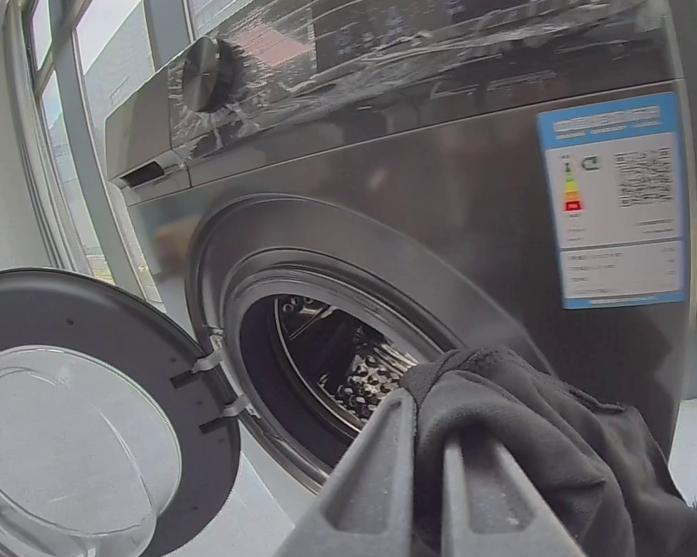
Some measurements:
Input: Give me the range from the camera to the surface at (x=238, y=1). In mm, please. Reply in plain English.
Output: Roughly 1002mm.
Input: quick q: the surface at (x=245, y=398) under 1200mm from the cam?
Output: yes
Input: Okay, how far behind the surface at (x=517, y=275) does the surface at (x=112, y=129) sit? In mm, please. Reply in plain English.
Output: It's 223mm farther away.
